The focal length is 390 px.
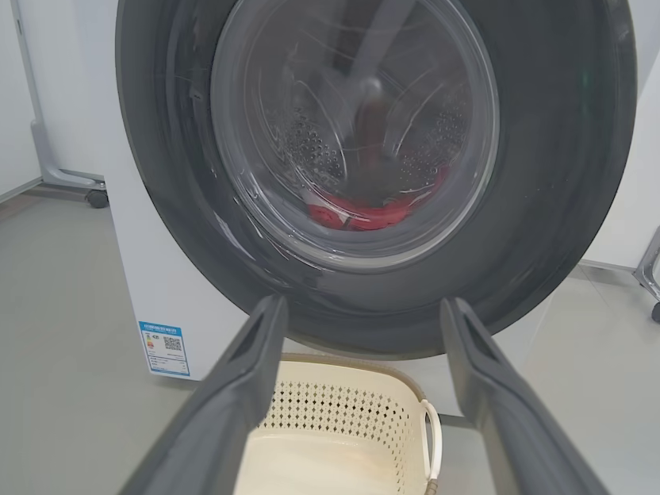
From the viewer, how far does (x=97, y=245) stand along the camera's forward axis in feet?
3.49

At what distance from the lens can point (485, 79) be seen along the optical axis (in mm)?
391

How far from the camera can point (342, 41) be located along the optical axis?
434mm

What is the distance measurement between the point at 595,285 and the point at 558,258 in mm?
1031

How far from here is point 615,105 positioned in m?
0.26

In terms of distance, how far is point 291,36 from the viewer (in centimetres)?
43.6

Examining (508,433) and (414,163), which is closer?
(508,433)

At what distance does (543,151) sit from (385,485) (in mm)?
488

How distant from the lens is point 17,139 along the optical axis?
3.655ft

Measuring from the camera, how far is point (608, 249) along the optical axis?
3.509ft

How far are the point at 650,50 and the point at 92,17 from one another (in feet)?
1.80

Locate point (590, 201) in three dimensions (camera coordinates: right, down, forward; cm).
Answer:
(20.4, -3.7, 28.7)

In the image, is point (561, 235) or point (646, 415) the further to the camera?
point (646, 415)

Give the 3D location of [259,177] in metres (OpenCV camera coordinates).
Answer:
(-0.086, -0.085, 0.496)

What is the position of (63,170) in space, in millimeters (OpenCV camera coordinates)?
(-794, -229, 1239)

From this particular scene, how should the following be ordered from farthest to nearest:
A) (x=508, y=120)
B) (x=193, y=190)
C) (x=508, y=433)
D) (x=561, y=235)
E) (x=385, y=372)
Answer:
(x=385, y=372) > (x=193, y=190) > (x=508, y=120) > (x=561, y=235) > (x=508, y=433)

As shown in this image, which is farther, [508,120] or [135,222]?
[135,222]

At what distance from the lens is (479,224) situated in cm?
41.9

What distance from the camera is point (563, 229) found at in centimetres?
31.1

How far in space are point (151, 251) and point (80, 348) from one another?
350 mm

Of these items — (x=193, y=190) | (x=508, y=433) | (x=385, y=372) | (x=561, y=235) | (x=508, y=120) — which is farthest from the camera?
(x=385, y=372)

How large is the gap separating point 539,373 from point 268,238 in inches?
25.70

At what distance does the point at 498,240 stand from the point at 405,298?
0.387 feet
